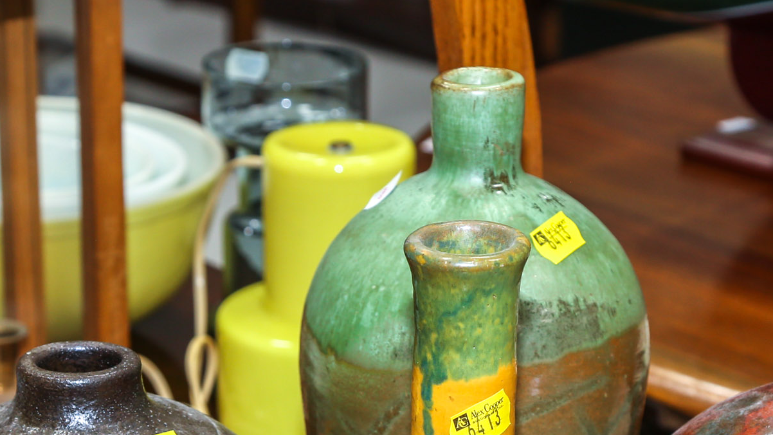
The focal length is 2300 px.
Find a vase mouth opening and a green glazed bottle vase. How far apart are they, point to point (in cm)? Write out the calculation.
Vase mouth opening: pixel (468, 245), depth ≈ 88.8 cm
Green glazed bottle vase: pixel (550, 360), depth ≈ 102.5 cm
Gap in the image plane ≈ 5.0 cm
Depth gap = 102.5 − 88.8 = 13.7 cm
Total distance = √(gap in the image plane² + depth gap²) = √(5.0² + 13.7²) = 14.6 cm
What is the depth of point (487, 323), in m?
0.872
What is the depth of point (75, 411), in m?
0.931
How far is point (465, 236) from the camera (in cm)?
89.2
